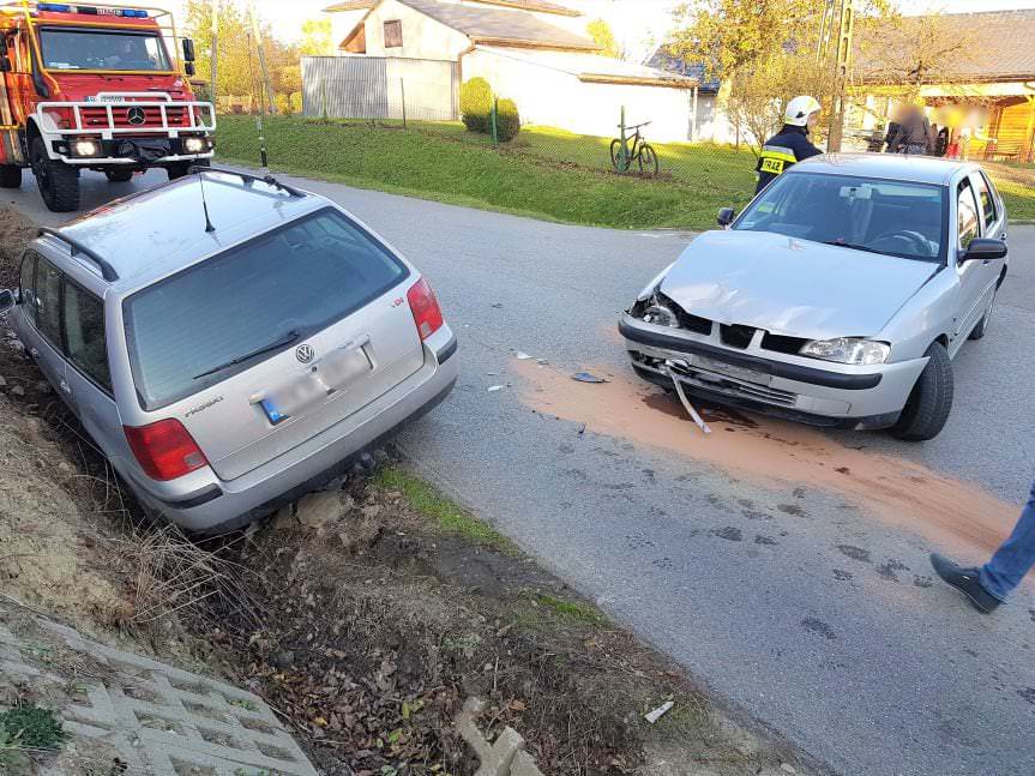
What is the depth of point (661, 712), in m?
2.938
